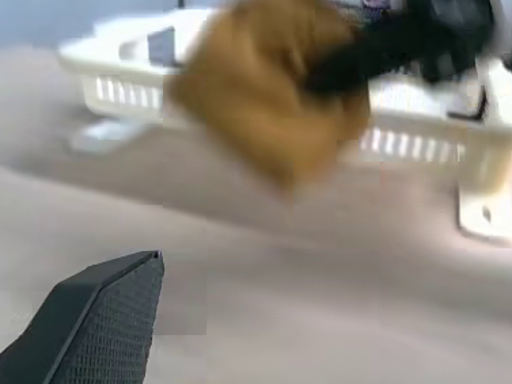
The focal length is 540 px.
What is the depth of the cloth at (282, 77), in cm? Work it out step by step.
Physical size: about 8.8 cm
Endpoints: (214, 21), (356, 139)
Size in pixels = sqrt((356 - 214)^2 + (139 - 21)^2) = 185 px
Distance from the camera = focal length * physical size / size in pixels = 540 * 8.8 / 185 = 25.7 cm
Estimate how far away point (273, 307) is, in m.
0.324
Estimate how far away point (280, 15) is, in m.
0.244
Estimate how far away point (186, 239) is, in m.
0.384
